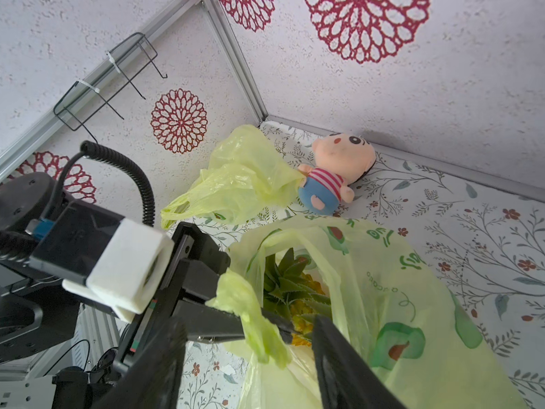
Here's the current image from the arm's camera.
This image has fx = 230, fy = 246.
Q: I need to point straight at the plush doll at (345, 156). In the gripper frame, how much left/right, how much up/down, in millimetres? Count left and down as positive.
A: -183, 39
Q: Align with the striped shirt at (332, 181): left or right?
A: right
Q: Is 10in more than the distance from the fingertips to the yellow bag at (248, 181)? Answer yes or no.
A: no
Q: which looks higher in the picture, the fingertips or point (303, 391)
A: the fingertips
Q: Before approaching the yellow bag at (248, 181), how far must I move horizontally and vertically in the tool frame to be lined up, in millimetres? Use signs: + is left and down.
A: 5, 95
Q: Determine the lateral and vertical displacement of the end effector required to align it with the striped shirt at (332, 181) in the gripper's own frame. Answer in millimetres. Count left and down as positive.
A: -159, 80
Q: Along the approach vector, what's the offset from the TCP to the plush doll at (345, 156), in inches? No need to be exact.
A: 14
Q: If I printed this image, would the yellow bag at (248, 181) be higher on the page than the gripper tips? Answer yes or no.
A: yes
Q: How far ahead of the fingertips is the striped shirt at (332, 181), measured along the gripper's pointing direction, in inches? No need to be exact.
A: 14
